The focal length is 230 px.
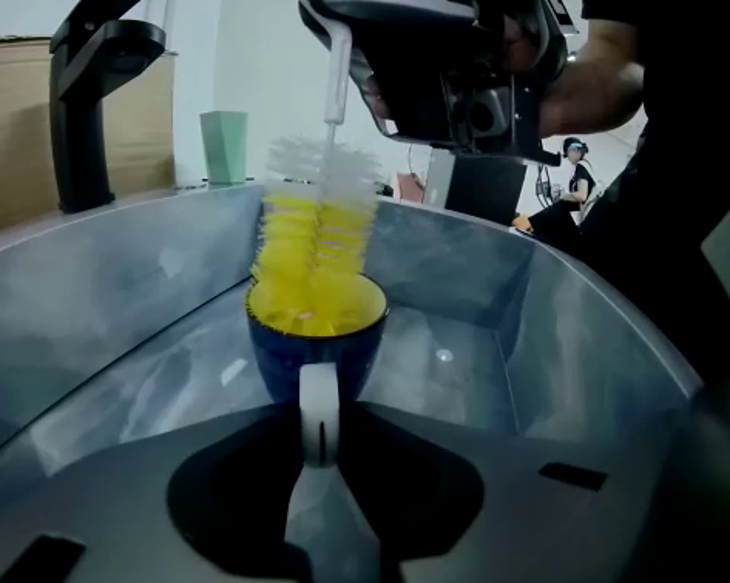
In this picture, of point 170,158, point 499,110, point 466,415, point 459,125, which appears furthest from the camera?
point 170,158

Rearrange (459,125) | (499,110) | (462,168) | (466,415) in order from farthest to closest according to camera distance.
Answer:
(462,168) > (466,415) > (459,125) > (499,110)

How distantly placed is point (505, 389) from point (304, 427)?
0.204m

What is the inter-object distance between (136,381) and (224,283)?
0.525ft

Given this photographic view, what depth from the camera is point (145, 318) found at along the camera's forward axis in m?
0.161

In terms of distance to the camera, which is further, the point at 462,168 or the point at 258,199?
the point at 462,168

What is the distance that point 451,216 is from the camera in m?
0.248

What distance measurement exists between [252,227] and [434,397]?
29.5 cm

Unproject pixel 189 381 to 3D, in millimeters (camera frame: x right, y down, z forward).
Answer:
(-141, 78, 151)

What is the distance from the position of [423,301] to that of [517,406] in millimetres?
156

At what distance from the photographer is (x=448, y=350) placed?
246 millimetres

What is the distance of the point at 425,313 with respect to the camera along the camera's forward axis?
11.82 inches

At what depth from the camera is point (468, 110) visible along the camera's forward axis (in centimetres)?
13.1

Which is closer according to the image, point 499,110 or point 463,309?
point 499,110

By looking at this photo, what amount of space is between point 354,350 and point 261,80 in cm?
95.0

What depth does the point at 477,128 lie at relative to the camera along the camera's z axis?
0.443 ft

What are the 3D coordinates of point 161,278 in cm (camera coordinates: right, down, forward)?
(-19.3, -1.2, 17.0)

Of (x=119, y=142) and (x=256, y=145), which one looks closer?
(x=119, y=142)

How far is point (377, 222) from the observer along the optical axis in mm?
271

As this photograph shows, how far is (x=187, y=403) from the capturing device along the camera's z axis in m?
0.136

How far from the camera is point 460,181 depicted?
98.9 centimetres

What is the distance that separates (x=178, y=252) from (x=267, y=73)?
0.857 metres

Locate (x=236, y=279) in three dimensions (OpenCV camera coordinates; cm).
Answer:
(-17.4, -1.5, 28.5)
